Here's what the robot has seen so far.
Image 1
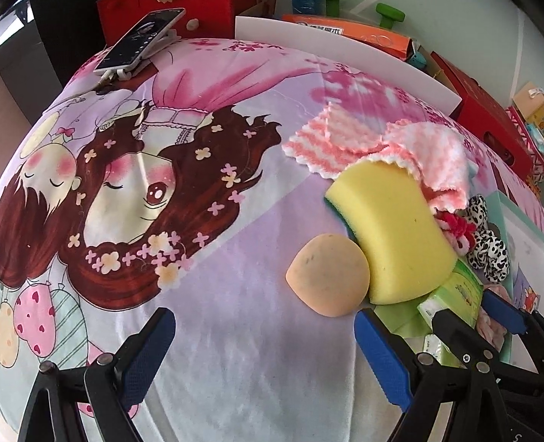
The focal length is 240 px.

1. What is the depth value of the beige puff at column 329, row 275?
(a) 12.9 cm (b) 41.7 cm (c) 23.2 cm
a
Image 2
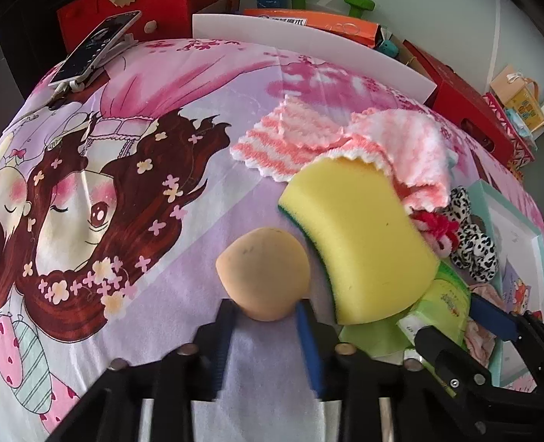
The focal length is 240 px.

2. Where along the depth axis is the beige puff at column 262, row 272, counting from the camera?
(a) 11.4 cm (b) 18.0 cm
a
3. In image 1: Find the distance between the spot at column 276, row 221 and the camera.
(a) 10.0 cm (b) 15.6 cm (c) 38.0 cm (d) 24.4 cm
b
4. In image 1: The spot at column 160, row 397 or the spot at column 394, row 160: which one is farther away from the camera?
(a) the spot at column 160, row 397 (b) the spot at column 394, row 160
b
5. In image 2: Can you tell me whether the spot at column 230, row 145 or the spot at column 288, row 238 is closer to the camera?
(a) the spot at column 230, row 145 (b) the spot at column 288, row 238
b
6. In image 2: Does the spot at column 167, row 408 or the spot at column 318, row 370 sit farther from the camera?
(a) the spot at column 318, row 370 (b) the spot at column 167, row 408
a
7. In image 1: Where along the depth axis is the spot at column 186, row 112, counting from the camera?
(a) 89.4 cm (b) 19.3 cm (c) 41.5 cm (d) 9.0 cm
b
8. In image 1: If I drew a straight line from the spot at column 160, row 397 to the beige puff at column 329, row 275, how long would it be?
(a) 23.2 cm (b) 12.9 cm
b
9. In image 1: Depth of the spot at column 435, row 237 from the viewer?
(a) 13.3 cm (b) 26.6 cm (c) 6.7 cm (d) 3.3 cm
a
